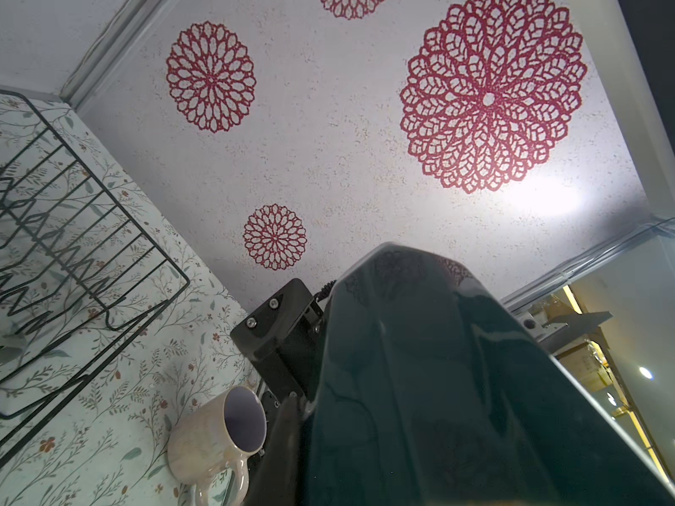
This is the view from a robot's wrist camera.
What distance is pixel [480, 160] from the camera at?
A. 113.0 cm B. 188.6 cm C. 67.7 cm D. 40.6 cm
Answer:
C
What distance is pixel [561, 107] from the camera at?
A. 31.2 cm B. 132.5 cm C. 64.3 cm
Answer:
C
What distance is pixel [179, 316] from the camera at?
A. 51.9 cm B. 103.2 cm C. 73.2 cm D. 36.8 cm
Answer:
A
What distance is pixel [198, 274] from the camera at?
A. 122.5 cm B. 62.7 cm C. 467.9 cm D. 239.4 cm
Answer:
B
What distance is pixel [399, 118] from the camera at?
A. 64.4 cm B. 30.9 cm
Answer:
A
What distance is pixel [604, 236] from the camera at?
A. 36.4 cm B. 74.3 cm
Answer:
B
